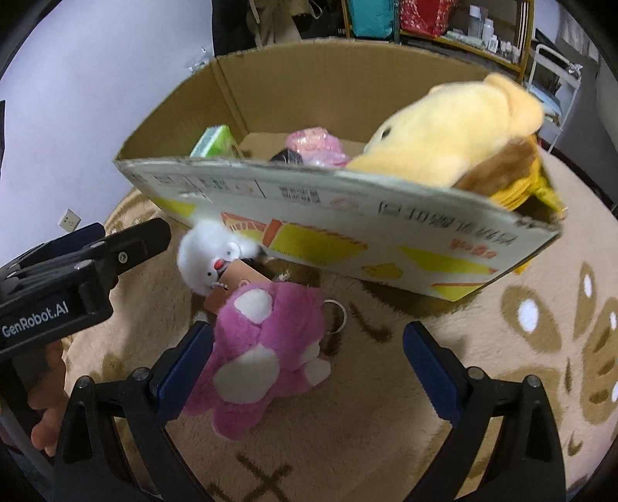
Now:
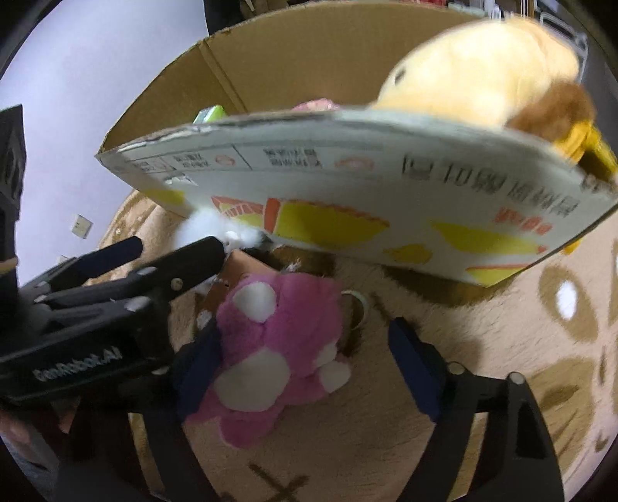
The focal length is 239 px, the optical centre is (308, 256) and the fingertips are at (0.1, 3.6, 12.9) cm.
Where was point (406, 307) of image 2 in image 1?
[379, 316]
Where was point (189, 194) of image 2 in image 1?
[200, 208]
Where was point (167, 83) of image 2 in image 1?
[181, 98]
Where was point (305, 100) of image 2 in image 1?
[303, 127]
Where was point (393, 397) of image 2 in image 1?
[367, 391]
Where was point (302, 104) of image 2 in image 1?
[300, 132]
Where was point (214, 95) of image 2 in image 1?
[220, 113]
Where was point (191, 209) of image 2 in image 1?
[197, 220]
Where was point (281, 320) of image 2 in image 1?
[275, 322]
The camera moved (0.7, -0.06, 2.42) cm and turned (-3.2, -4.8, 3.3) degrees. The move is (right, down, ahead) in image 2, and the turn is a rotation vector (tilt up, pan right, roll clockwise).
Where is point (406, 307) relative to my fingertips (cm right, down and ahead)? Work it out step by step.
Match in image 1: (379, 316)
Lens distortion: small
Corrected for the turn = (379, 316) rotated by (3.2, 4.8, -3.3) degrees = (403, 299)
Shift in y = 299 - 307 = -8 px, too small to triangulate
Depth ≈ 13.1 cm
Right of the camera ≈ 5.8 cm
Down from the camera ≈ 3.0 cm
From the fingertips = (right, down, depth) - fingertips = (5.8, 3.0, 13.1) - (0.1, 3.6, 12.9) = (5.7, -0.6, 0.2) cm
Between the fingers? no
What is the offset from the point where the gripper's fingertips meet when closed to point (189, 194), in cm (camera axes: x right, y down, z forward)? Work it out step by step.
Match in image 1: (200, 208)
Lens distortion: too large to triangulate
Depth ≈ 11.3 cm
Right of the camera ≈ -6.4 cm
Down from the camera ≈ -3.3 cm
From the fingertips = (right, down, depth) - fingertips = (-6.4, -3.3, 11.3) - (0.1, 3.6, 12.9) = (-6.5, -6.9, -1.6) cm
Between the fingers? no
